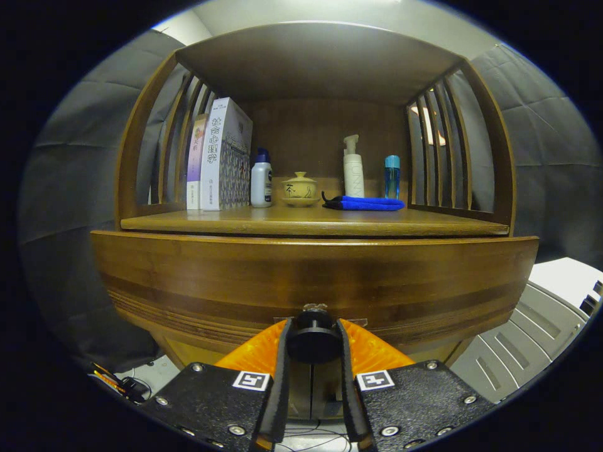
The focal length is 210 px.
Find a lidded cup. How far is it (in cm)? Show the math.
Location: (299, 188)
Endpoints: (283, 189), (317, 189)
Apparent size = 317 − 283 = 34 px
Physical size ≈ 6.9 cm
Distance from the camera = focal length × physical size ÷ apparent size = 210 × 6.9 ÷ 34 = 42.6 cm
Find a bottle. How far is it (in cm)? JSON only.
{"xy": [261, 180], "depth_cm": 38.1}
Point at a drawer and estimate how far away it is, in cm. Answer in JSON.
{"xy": [308, 282], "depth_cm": 15.5}
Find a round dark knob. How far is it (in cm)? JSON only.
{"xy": [313, 339], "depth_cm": 11.6}
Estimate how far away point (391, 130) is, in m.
0.48
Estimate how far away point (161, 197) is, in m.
0.28
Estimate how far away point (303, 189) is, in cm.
40.0
